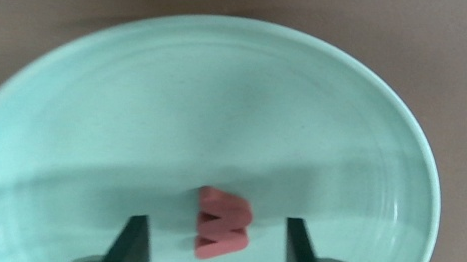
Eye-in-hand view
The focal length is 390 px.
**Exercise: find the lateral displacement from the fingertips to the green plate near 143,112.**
left: 30 millimeters

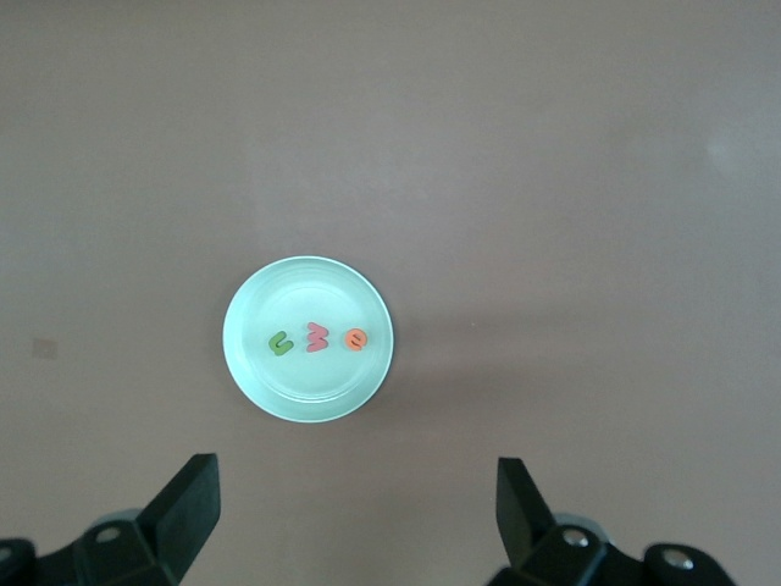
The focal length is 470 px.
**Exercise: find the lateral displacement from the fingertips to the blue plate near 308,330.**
left: 88 millimeters

